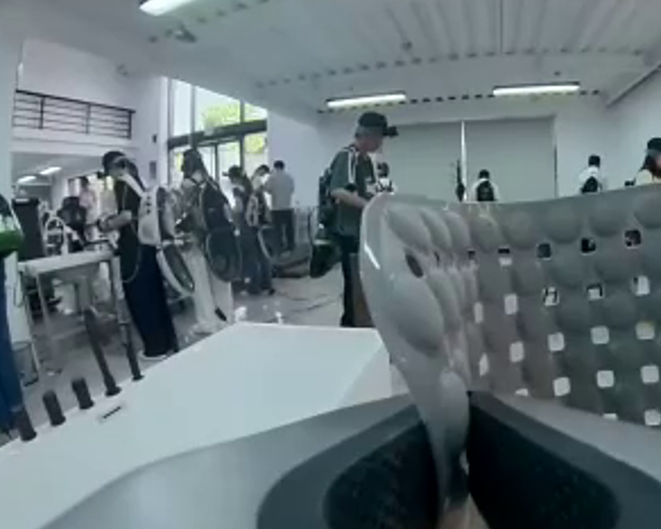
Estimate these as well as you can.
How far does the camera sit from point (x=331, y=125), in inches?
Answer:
Estimated at 212.1 in.
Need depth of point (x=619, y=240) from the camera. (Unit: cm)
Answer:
The depth is 12.3 cm.
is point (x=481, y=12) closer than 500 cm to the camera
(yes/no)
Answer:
Yes.
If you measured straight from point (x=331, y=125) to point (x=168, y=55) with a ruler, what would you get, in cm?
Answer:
Around 265.9 cm, point to point.
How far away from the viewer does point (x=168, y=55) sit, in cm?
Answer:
It's roughly 349.2 cm from the lens.
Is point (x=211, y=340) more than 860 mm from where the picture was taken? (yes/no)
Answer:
Yes.
